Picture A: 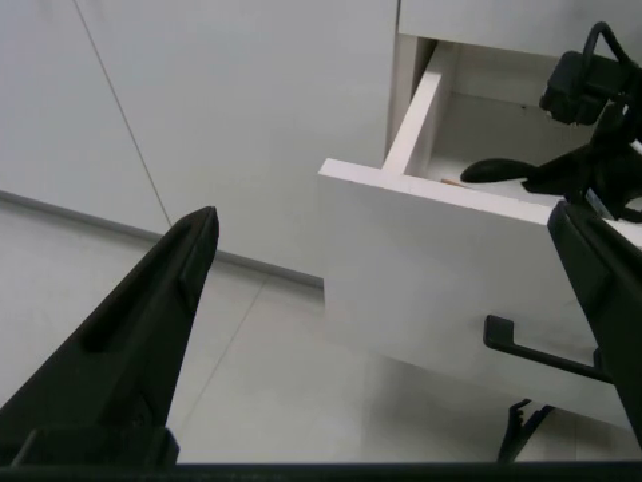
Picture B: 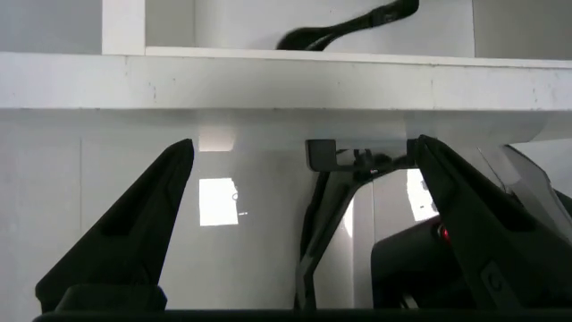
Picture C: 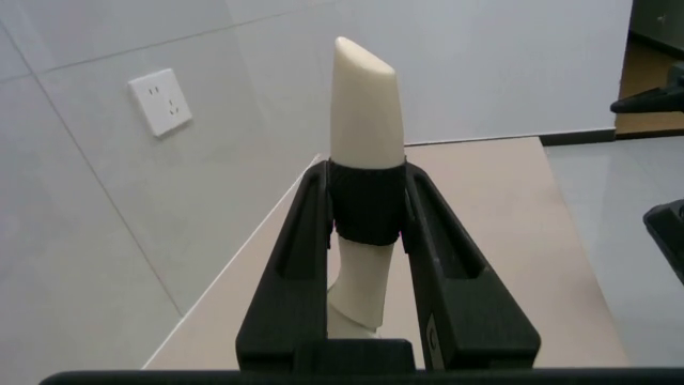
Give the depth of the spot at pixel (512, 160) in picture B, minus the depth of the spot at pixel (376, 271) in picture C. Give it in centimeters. 36.2 cm
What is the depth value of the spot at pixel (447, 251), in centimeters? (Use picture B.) 44.6 cm
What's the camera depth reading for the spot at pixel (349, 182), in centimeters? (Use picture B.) 44.6 cm
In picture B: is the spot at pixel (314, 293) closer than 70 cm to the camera yes
